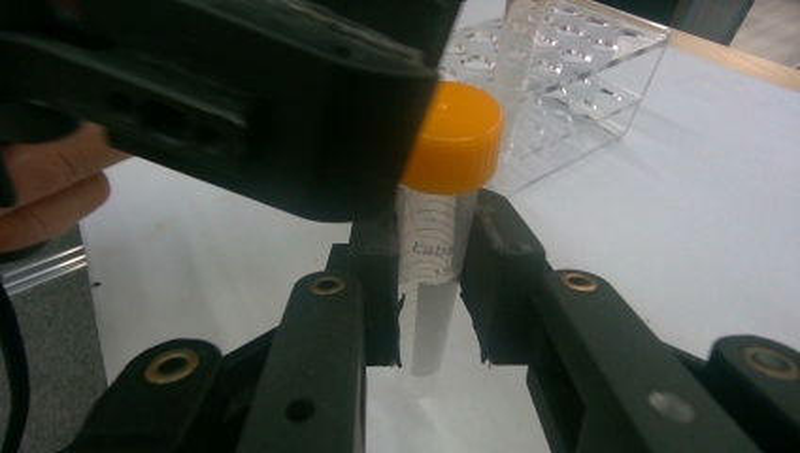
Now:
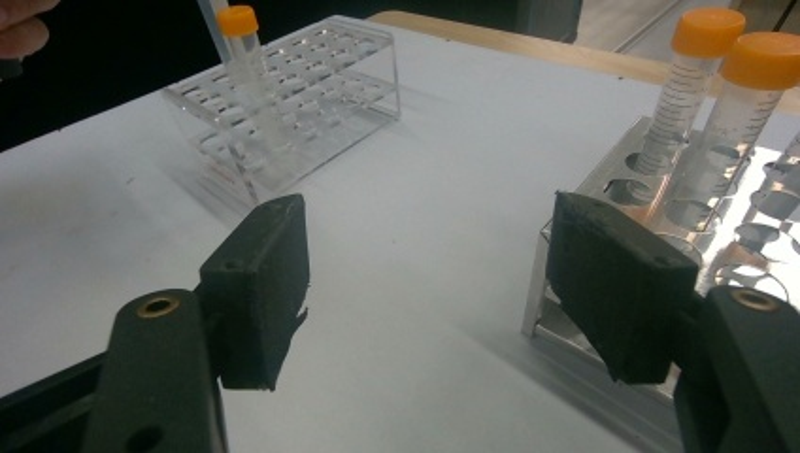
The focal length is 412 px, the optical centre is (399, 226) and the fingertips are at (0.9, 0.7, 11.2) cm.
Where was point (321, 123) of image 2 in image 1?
[548, 131]
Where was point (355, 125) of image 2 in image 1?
[577, 139]
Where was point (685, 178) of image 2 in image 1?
out of view
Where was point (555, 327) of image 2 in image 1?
out of view
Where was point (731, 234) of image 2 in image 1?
out of view
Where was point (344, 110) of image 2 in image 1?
[577, 120]
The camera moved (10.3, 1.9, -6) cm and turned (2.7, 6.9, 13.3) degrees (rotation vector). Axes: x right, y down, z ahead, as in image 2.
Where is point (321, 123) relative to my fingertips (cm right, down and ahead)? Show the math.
Match in image 1: (548, 131)
Lens distortion: small
Corrected for the turn = (548, 131) rotated by (-2.7, -6.9, -13.3) degrees = (471, 129)
Shift in x = 471 - 321 = 150 px
Pixels from centre = 471 - 399 = 72 px
Depth = (focal length · move right - pixels from centre · move ahead) / shift = (412 · 10.3 - 72 · (-6)) / 150 = (4243.6 - (-432)) / 150 = 4675.6 / 150 = 31.2 cm
Right of the camera = (x - centre x) · depth / focal length = (321 - 399) · 31.2 / 412 = -5.9 cm
Down from the camera = (y - centre y) · depth / focal length = (123 - 226) · 31.2 / 412 = -7.8 cm
From the fingertips = (right, down, depth) - fingertips = (-5.9, -7.8, 31.2) - (0.9, 0.7, 11.2) = (-6.8, -8.5, 20.0) cm
If I closed now, would that point be between the fingertips? no
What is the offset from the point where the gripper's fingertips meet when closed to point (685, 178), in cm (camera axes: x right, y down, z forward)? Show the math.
Match in image 1: out of view, so can't triangulate
Estimated depth ≈ 16.8 cm
Right of the camera = (x - centre x) · depth / focal length = (685 - 399) · 16.8 / 412 = 11.7 cm
Down from the camera = (y - centre y) · depth / focal length = (178 - 226) · 16.8 / 412 = -2.0 cm
From the fingertips = (right, down, depth) - fingertips = (11.7, -2.0, 16.8) - (0.9, 0.7, 11.2) = (10.8, -2.7, 5.6) cm
If I closed now, would that point be between the fingertips? no
